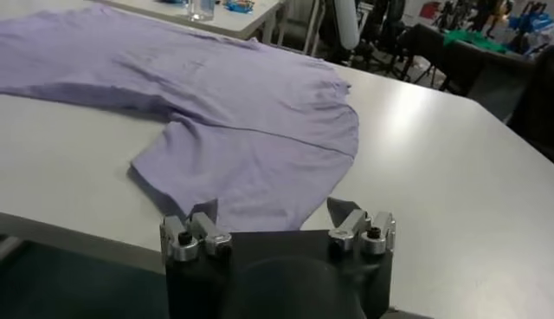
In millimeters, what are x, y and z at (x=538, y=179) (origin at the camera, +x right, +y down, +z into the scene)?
(363, 24, 399)

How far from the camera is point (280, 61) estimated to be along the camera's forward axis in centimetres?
48.5

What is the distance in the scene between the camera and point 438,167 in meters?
0.349

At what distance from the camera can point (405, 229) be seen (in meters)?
0.247

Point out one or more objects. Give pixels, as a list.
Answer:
- shirt (241,113)

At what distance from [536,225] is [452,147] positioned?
5.43 inches

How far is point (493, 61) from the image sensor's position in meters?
1.833

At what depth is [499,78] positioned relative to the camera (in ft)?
6.487

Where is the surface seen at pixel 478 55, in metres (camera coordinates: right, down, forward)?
(1.331, -0.722, 1.912)

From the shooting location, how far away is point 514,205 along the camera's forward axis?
1.071 feet

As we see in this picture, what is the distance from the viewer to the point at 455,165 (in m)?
0.367

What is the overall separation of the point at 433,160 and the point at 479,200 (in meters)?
0.069

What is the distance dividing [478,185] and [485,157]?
0.330ft

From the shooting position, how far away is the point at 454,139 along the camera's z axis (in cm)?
43.2

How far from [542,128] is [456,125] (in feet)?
2.489
